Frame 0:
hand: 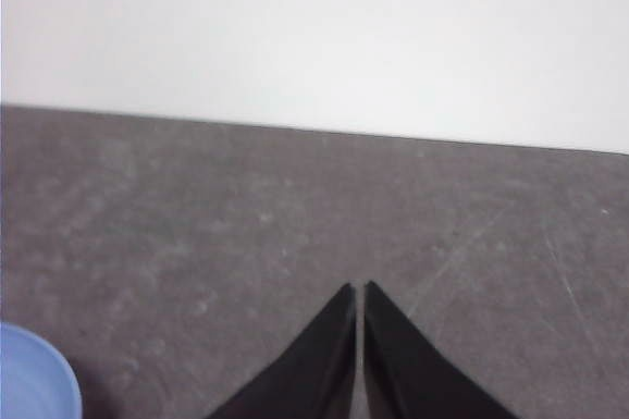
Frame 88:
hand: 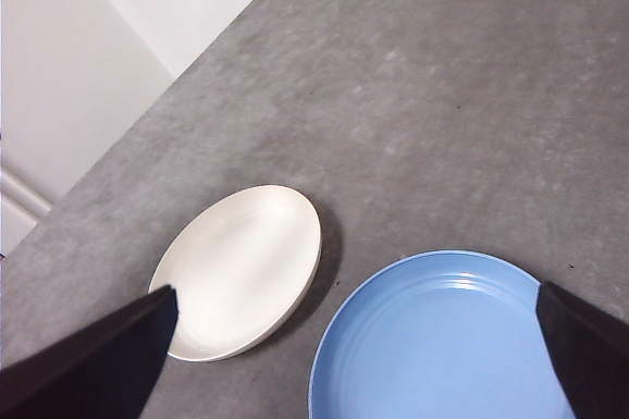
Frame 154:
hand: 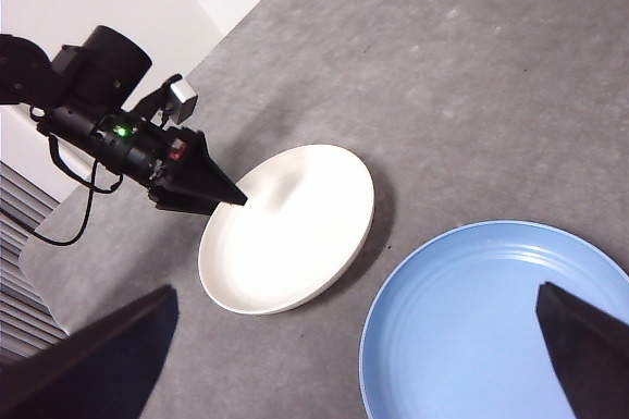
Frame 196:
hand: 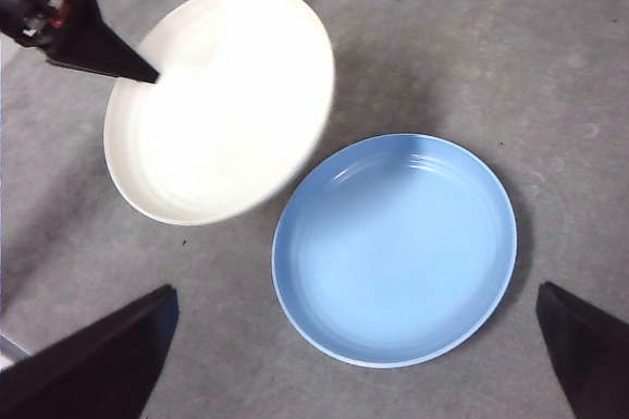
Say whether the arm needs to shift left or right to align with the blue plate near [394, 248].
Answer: right
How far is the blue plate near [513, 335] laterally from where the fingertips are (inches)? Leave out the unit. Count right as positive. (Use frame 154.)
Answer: 4.4
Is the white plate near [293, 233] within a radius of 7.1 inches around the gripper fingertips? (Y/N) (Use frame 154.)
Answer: N
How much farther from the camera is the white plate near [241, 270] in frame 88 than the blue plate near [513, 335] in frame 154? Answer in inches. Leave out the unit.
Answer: 6.2
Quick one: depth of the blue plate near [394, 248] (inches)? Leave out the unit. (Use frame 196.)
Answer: 16.0
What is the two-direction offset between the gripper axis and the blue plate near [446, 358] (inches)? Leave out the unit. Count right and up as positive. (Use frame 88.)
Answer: [2.6, -7.3]
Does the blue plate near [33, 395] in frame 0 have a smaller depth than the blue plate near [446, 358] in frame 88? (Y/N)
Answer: Y
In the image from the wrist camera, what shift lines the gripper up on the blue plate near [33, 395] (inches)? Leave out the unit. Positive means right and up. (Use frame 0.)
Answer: [-6.8, -5.0]
